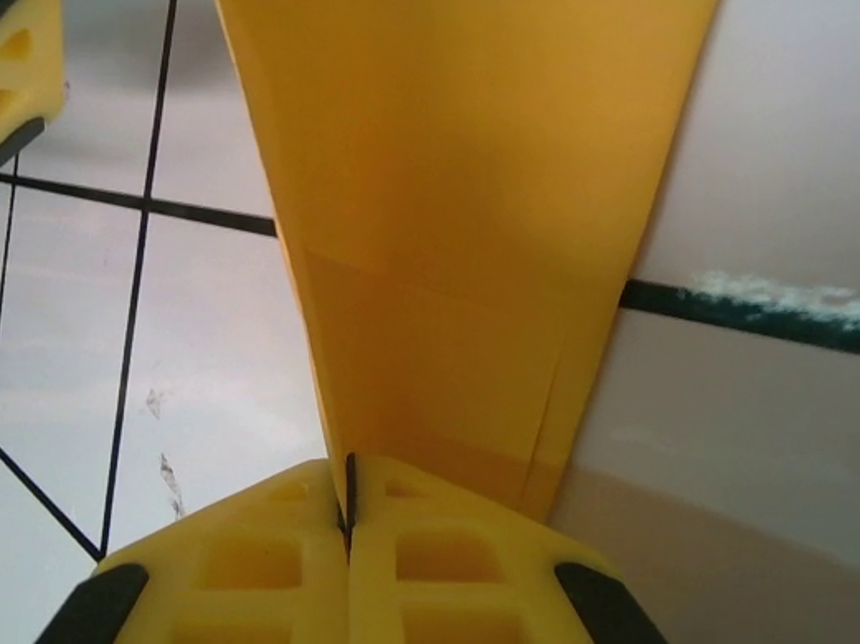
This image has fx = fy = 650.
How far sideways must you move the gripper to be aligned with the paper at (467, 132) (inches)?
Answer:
0.7 inches to the right, approximately.
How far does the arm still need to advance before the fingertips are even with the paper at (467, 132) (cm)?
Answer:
3.0 centimeters more.
